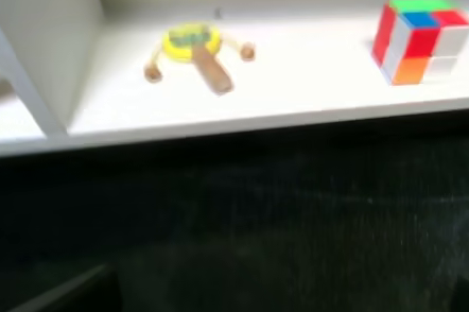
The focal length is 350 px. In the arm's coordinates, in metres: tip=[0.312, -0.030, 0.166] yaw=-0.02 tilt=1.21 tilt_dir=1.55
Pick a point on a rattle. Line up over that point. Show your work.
Rattle: pixel (197, 52)
Spot straight below the gripper: below the image
Offset right in the image ≈ -0.078 m
Offset up in the image ≈ 0.222 m
Image right, in the arm's axes = (cos(yaw), sin(yaw)) = (cos(-0.02), sin(-0.02)) = (1.000, -0.020)
Image up, in the arm's axes = (-sin(yaw), cos(yaw)) = (0.020, 1.000)
Move = offset right × image right + offset up × image up = -0.078 × (1.000, -0.020) + 0.222 × (0.020, 1.000) = (-0.074, 0.224) m
Target = tip + move = (0.312, -0.030) + (-0.074, 0.224) = (0.238, 0.194) m
Distance to move = √((-0.074)² + 0.224²) = 0.236 m
Already lined up (within 0.02 m)? 0.236 ≥ 0.02, so no
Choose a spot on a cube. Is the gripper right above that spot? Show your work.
Cube: pixel (420, 39)
Spot straight below the gripper: below the image
Offset right in the image ≈ 0.096 m
Offset up in the image ≈ 0.201 m
Image right, in the arm's axes = (cos(yaw), sin(yaw)) = (cos(-0.02), sin(-0.02)) = (1.000, -0.020)
Image up, in the arm's axes = (-sin(yaw), cos(yaw)) = (0.020, 1.000)
Move = offset right × image right + offset up × image up = 0.096 × (1.000, -0.020) + 0.201 × (0.020, 1.000) = (0.100, 0.199) m
Target = tip + move = (0.312, -0.030) + (0.100, 0.199) = (0.412, 0.169) m
Distance to move = √(0.100² + 0.199²) = 0.223 m
Lined up (within 0.02 m)? 0.223 ≥ 0.02, so no
